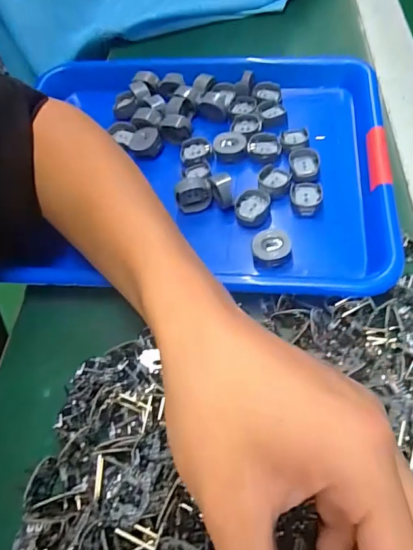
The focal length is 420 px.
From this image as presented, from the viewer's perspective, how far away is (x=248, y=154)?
35.1cm

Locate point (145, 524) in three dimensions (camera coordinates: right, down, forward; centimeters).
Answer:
(-2.7, 11.8, 23.0)

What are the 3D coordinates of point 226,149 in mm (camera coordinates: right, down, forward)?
(18, -110, 349)

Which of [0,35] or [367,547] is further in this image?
[0,35]

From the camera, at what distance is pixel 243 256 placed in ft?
1.042

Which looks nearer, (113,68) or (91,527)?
(91,527)

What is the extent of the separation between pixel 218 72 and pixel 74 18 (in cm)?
22.0

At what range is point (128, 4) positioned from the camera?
0.466m

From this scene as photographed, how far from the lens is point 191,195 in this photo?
332 mm

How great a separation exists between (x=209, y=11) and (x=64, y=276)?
1.217 feet

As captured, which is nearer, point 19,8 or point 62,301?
point 62,301

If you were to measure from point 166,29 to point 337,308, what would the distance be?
0.399 m

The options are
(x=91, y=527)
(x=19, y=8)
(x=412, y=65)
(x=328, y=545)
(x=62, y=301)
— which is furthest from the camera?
(x=19, y=8)

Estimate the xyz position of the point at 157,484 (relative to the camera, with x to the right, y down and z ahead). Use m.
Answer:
(-0.022, 0.103, 0.235)

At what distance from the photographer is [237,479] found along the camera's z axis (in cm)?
14.7

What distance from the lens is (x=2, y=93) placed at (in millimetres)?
275

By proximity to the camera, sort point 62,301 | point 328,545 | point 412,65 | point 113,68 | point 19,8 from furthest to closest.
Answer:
point 19,8 → point 113,68 → point 412,65 → point 62,301 → point 328,545

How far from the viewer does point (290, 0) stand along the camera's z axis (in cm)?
46.8

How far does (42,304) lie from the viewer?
0.335 m

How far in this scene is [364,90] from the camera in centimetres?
37.0

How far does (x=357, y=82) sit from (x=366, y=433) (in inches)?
13.56

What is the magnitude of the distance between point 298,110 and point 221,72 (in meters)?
0.086

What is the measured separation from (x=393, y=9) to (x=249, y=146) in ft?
0.796
